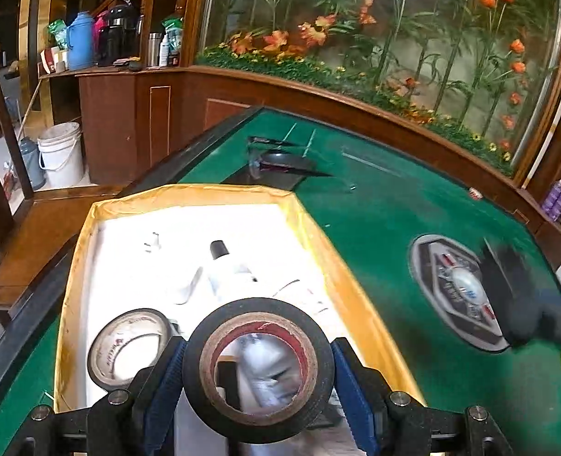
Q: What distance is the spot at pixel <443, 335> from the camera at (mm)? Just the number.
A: 232
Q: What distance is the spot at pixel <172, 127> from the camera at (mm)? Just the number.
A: 1344
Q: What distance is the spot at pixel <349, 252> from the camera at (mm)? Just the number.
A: 291
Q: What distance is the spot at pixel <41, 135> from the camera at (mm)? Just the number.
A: 1263
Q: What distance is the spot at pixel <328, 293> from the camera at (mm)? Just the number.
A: 212
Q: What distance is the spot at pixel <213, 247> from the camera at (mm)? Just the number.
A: 223
